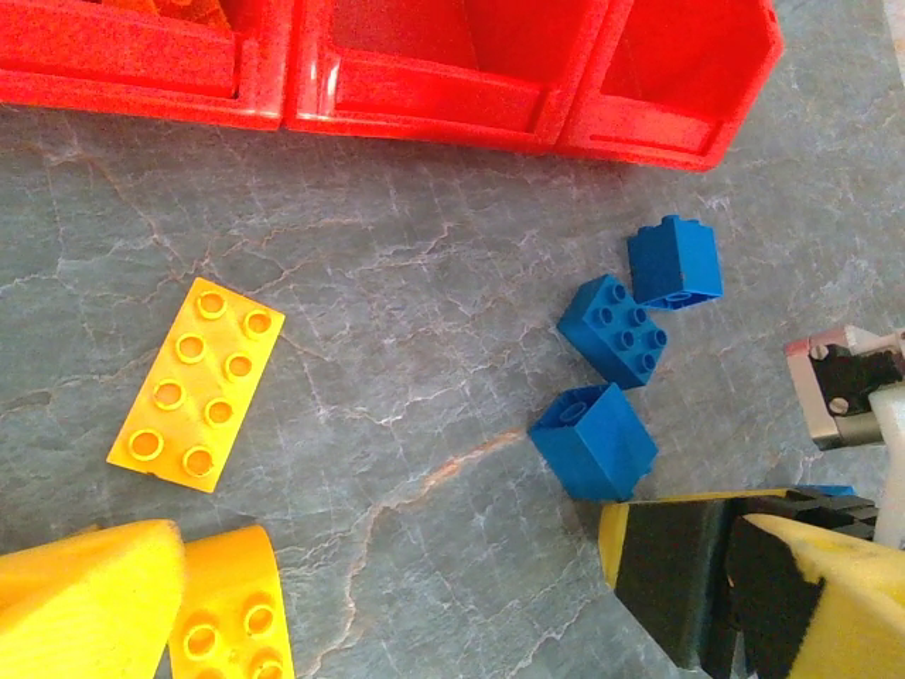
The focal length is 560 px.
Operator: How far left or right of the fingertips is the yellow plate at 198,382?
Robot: Left by 3 inches
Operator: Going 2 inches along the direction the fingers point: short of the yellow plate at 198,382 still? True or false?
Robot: True
